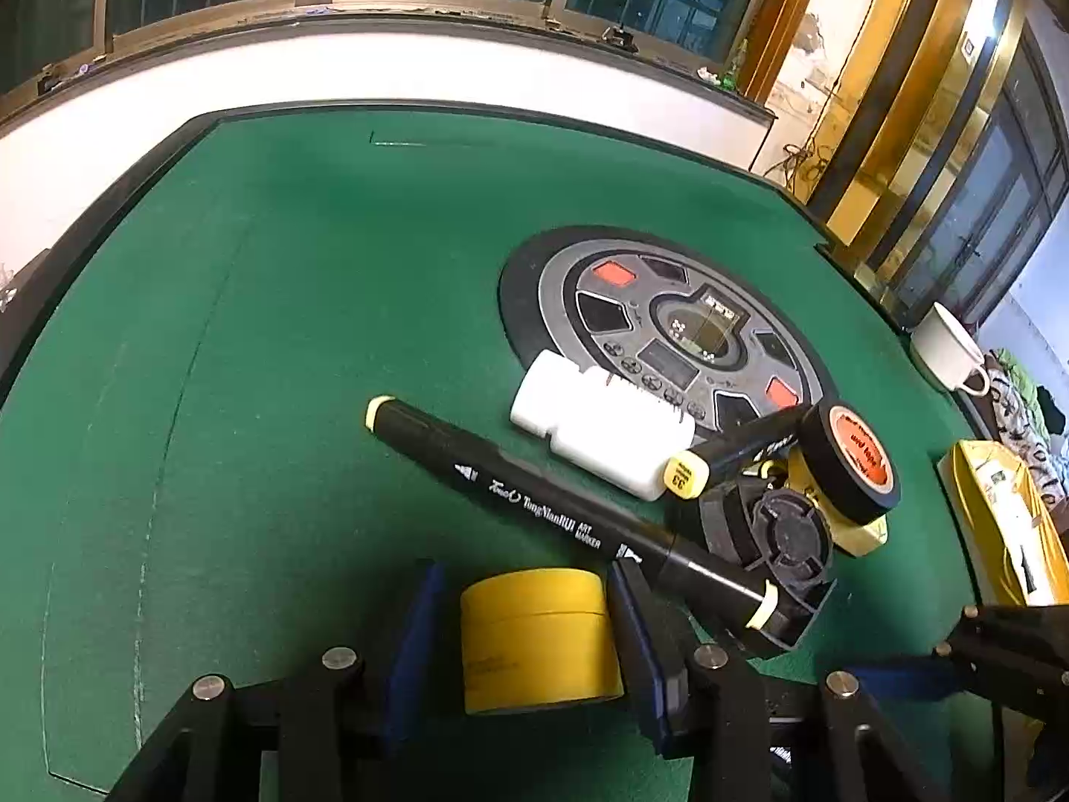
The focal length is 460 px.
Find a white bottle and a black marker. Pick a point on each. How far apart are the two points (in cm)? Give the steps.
White bottle: at (601, 423), depth ~ 14.7 cm
Black marker: at (753, 608), depth ~ 11.7 cm
Offset across the image ~ 6.9 cm
Depth offset = 14.7 - 11.7 = 3.0 cm
Total distance = sqrt(offset across the image**2 + depth offset**2) = sqrt(6.9**2 + 3.0**2) = 7.5 cm
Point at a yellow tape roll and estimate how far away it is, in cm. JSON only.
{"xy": [538, 645], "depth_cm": 9.2}
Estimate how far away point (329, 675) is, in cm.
6.8
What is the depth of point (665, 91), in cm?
96.4
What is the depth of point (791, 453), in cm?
17.2
